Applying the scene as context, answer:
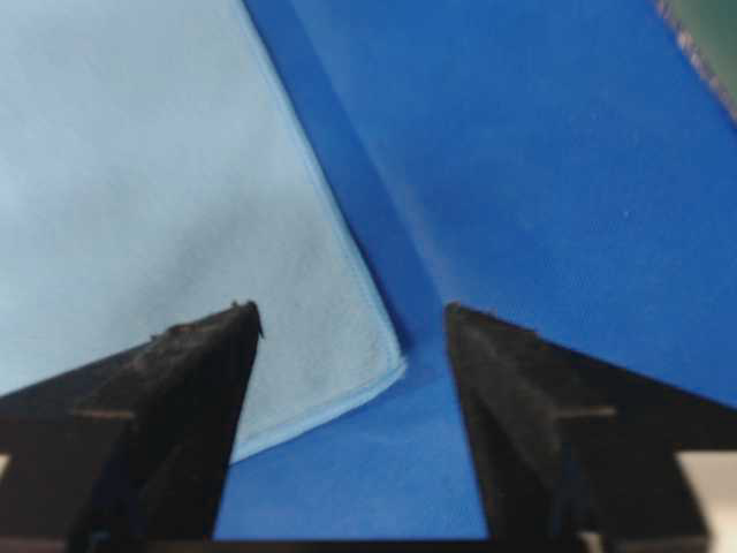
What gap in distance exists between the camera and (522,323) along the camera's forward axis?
0.921ft

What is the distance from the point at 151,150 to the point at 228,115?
34mm

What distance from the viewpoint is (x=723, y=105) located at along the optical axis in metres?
0.315

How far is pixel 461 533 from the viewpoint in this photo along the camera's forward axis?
0.256 m

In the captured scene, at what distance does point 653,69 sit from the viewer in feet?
1.050

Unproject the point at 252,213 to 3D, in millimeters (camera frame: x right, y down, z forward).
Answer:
(-43, -28, 289)

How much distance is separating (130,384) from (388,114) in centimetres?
22.8

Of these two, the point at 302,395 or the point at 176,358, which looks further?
the point at 302,395

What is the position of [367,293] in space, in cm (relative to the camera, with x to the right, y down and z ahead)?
(0.2, 0.2, 28.1)

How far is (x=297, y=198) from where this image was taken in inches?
11.50

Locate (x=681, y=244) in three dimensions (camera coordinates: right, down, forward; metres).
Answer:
(0.125, -0.017, 0.294)

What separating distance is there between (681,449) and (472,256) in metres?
0.213

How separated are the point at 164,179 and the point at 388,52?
108 mm

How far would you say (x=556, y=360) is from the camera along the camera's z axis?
0.108 m

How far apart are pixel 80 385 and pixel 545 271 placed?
219 millimetres

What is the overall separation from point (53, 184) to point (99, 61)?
58 millimetres

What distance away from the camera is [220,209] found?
0.949ft

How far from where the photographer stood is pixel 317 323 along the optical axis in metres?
0.276

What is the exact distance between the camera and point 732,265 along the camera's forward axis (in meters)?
0.293

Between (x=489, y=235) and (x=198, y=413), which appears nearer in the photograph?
(x=198, y=413)

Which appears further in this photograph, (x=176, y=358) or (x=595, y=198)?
(x=595, y=198)
